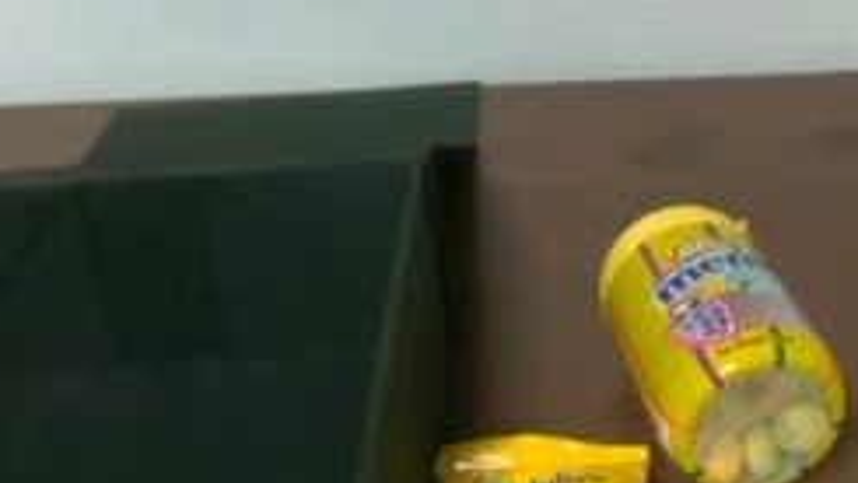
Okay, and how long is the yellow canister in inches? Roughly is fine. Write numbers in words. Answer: Four inches
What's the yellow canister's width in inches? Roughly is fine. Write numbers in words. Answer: Two inches
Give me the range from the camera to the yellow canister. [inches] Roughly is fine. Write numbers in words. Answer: Twelve inches
